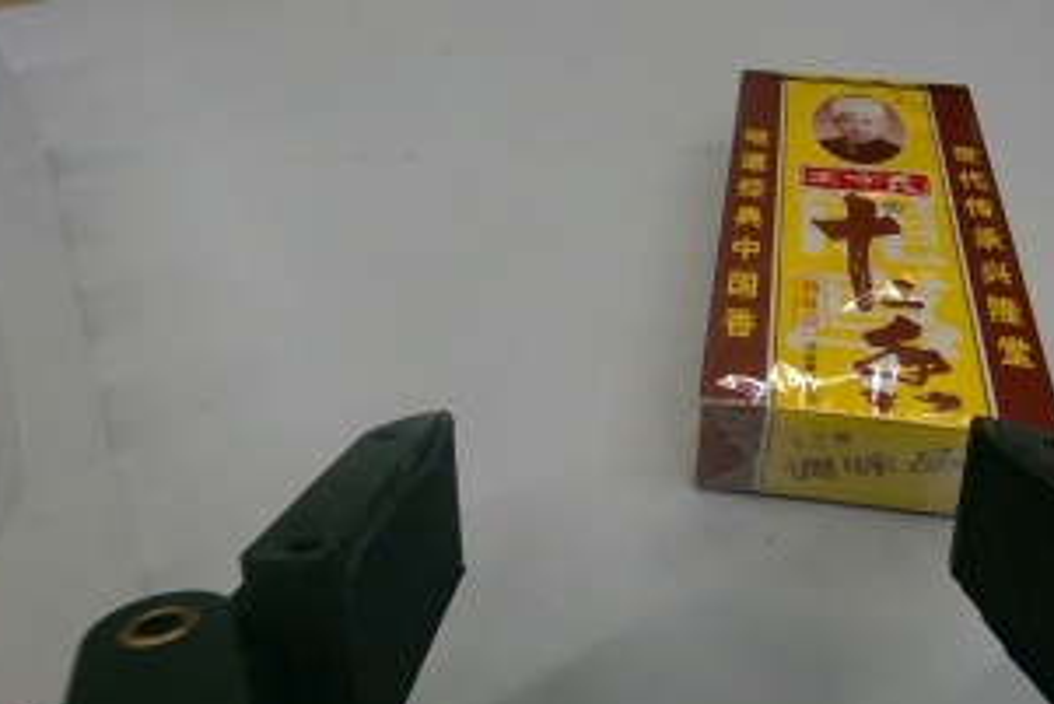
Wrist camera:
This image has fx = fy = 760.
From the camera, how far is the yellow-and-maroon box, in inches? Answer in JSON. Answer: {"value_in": 5.2}
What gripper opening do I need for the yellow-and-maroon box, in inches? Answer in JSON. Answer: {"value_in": 2.2}
